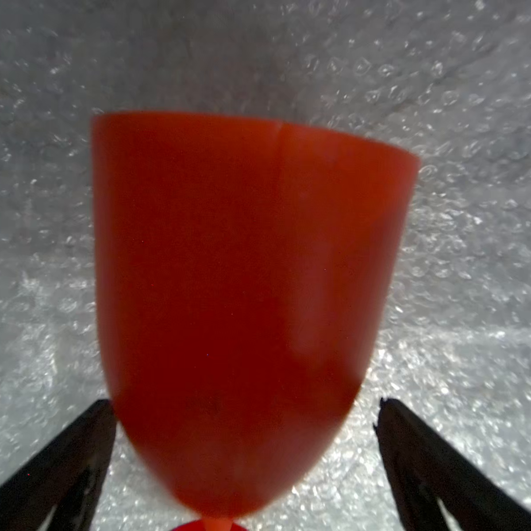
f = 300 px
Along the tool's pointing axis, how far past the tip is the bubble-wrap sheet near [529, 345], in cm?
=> 4.1
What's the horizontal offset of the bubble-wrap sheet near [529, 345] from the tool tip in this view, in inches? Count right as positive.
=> 5.0
